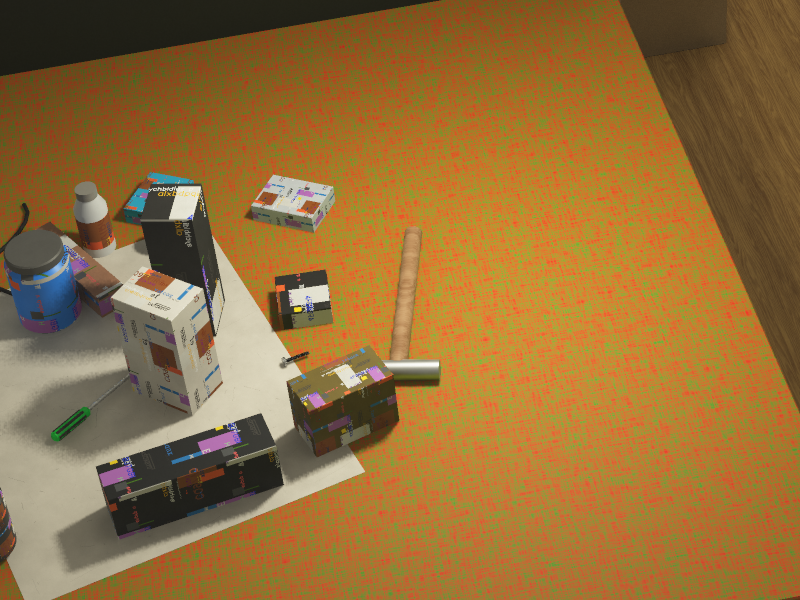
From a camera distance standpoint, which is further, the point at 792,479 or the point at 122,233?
the point at 122,233

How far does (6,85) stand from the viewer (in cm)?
329.2

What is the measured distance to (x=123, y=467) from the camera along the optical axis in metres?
2.547

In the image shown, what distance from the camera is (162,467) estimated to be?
2541mm

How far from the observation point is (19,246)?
9.187 feet

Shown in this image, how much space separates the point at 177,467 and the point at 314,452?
18.6cm

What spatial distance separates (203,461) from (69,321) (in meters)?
0.404

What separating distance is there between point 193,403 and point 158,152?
0.566m

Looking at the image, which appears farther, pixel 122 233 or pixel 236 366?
pixel 122 233

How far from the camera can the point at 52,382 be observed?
9.106ft

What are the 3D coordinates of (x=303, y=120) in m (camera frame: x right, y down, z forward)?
(-0.145, -0.270, 3.152)

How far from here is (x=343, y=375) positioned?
261.3 cm

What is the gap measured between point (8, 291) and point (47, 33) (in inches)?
21.40

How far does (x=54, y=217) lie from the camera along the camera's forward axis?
303.5cm

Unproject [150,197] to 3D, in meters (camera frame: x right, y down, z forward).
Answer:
(-0.324, -0.133, 2.714)

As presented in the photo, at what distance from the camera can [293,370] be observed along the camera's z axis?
2.749 metres

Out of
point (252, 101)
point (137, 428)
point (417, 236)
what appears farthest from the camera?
point (252, 101)
